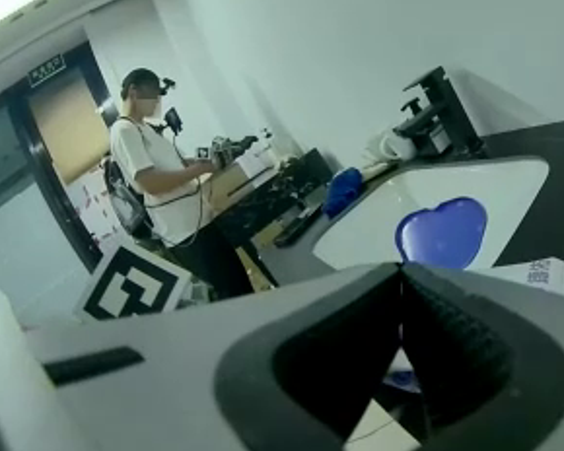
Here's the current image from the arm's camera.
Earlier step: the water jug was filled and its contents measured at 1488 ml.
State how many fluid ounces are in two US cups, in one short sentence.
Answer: Two US cups hold 16 US fluid ounces.
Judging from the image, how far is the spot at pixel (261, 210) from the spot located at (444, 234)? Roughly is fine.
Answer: Around 97 cm, point to point.
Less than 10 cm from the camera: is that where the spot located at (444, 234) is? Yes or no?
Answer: No
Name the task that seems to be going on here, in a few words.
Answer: Probably handling or washing dishes
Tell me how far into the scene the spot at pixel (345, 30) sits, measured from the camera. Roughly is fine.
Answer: 62 cm.
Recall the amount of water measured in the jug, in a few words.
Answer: 1488 ml
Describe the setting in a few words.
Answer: Indoor room with a sink counter
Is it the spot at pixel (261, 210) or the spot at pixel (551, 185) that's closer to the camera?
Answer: The nearer one is the spot at pixel (551, 185).
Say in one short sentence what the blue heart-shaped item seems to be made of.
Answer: It seems to be made of smooth, shiny plastic.
